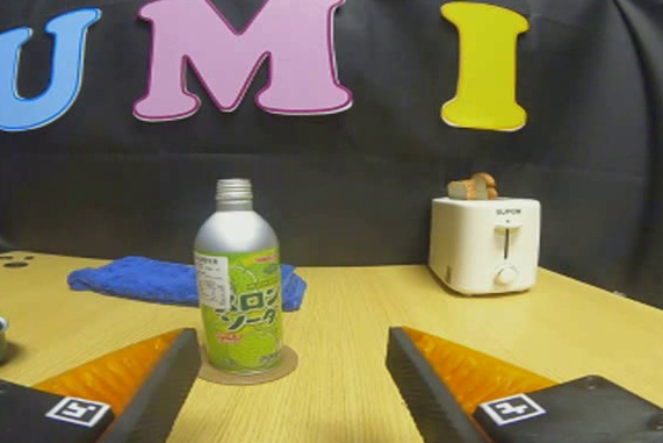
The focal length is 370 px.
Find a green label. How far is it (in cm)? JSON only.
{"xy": [236, 276], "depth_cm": 27.2}
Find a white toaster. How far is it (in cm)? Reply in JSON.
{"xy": [483, 229], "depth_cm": 43.3}
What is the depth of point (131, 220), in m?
0.641
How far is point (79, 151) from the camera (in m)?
0.603
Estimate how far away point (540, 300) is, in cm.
40.9
